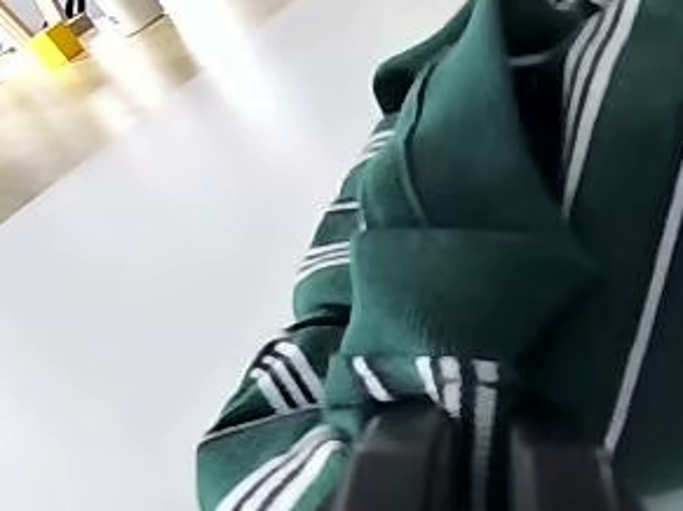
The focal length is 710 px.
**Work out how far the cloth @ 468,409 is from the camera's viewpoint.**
8.9 cm

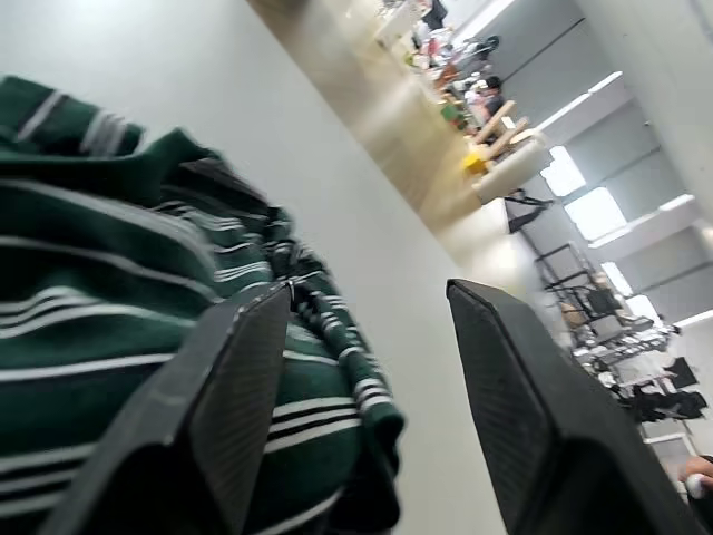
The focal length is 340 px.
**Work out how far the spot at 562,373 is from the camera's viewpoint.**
5.8 cm

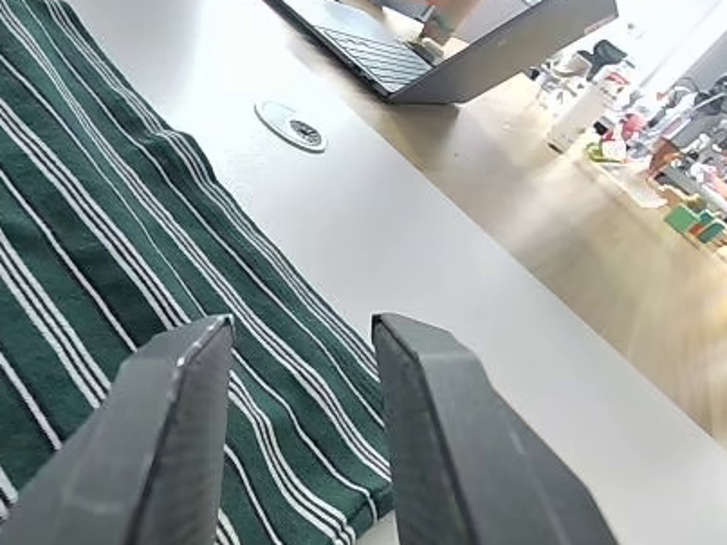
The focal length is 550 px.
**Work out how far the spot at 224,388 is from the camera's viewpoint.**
8.8 cm

